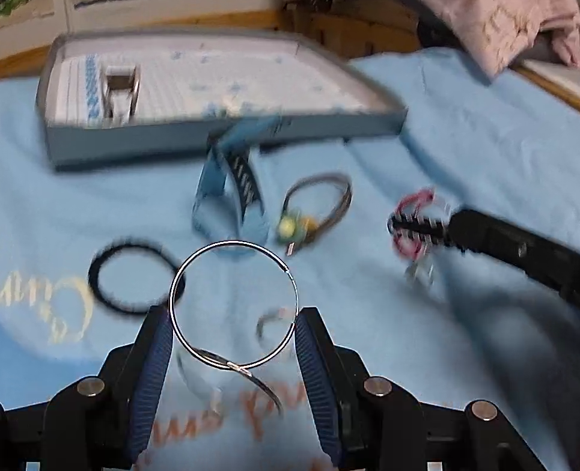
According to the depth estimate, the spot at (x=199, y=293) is 20 cm from the camera.
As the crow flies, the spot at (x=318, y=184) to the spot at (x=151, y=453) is 22 cm.
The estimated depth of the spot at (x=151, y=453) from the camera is 13 cm.
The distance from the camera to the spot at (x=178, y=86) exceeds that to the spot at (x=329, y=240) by 9 cm.
